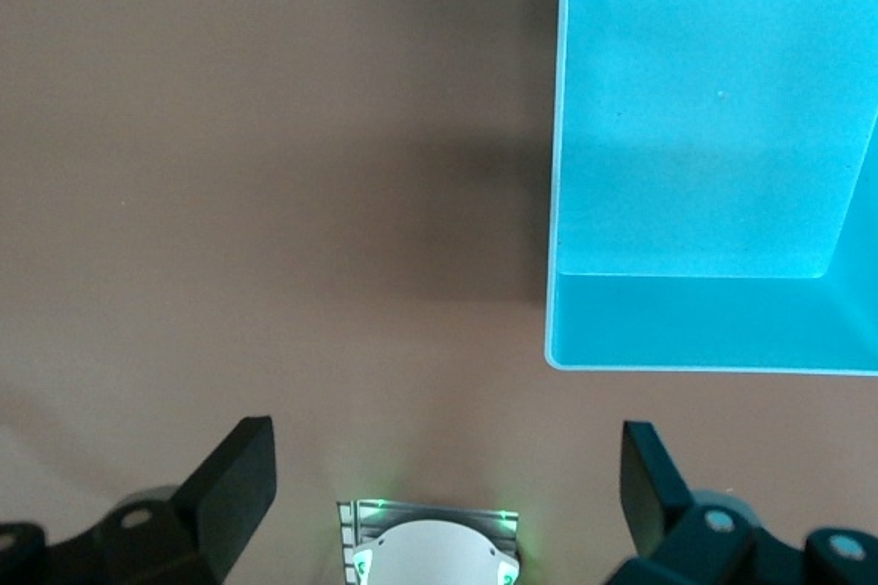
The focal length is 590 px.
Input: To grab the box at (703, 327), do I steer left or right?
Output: right
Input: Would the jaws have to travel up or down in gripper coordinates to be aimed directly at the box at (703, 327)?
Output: down
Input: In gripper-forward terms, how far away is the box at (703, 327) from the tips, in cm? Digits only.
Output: 25.5
